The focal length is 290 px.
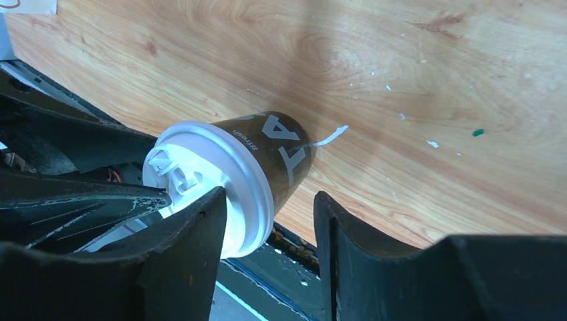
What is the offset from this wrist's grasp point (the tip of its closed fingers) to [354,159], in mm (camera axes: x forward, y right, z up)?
(70, 62, 18)

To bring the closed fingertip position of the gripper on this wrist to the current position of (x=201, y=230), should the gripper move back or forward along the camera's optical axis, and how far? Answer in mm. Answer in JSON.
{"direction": "back", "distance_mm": 48}

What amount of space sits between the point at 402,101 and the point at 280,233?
0.636 feet

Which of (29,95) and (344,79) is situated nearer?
(29,95)

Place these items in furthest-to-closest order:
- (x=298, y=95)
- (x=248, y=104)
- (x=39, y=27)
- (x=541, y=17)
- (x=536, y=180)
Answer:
(x=39, y=27) > (x=248, y=104) > (x=298, y=95) > (x=536, y=180) > (x=541, y=17)

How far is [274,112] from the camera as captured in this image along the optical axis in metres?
0.236

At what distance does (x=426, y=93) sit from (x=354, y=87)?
0.151ft

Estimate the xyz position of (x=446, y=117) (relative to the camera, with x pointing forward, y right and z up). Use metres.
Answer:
(0.176, 0.102, 0.026)

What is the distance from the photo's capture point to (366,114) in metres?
0.201

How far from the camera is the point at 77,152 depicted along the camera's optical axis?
6.89 inches

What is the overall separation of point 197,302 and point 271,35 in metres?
0.188

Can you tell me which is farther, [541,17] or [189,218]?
[541,17]

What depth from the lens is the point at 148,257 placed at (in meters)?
0.063

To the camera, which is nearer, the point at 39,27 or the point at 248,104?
the point at 248,104

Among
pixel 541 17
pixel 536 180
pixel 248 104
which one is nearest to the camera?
pixel 541 17

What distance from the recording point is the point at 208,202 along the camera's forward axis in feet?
0.389

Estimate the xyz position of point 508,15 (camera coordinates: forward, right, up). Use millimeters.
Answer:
(144, 116, 73)

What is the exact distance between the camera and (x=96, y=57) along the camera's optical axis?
352 millimetres

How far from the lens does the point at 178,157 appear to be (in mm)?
155

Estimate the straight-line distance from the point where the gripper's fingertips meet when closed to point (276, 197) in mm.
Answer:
20

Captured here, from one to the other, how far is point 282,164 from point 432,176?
0.103 meters

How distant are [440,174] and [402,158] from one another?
25 millimetres

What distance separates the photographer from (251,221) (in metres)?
0.149

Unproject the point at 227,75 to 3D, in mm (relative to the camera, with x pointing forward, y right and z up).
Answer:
(254, -47, 74)

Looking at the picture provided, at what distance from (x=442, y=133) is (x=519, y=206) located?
0.063 metres

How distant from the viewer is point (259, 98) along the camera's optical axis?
245 millimetres

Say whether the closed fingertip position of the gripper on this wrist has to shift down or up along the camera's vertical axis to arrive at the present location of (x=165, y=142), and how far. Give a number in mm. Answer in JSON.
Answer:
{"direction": "up", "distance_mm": 27}
